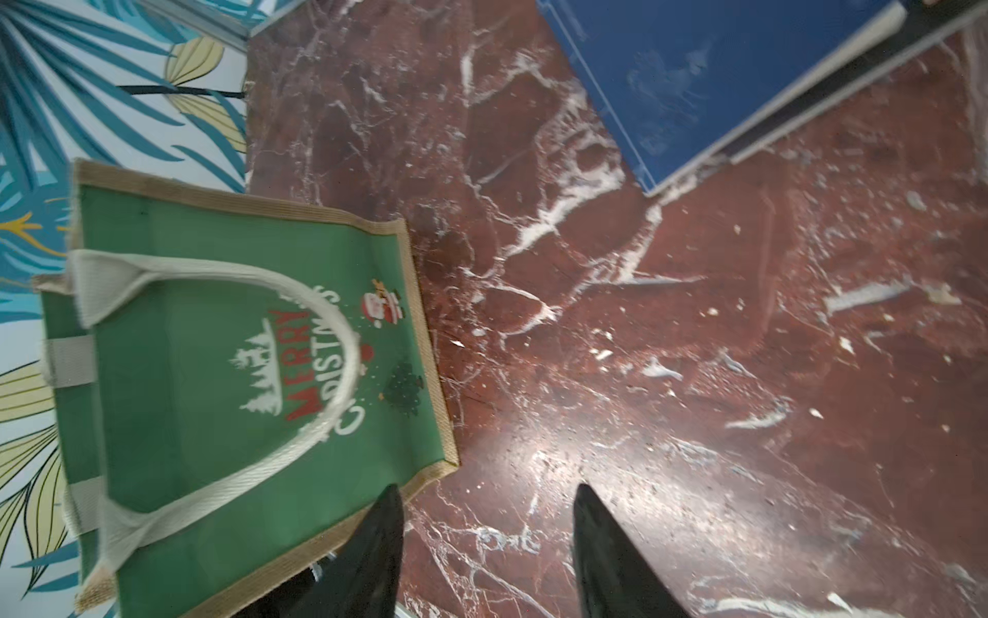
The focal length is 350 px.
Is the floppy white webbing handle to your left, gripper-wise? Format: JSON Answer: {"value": true}
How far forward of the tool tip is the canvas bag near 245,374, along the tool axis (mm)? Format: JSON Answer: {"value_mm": 122}
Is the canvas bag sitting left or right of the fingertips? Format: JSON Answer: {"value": "left"}
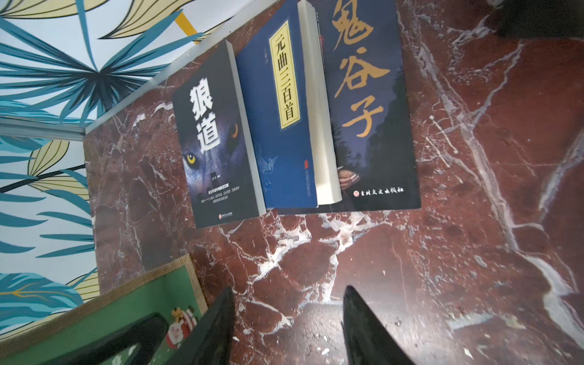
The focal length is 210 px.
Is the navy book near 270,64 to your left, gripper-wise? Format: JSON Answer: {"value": true}
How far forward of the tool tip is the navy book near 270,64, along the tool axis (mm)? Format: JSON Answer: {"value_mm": 185}
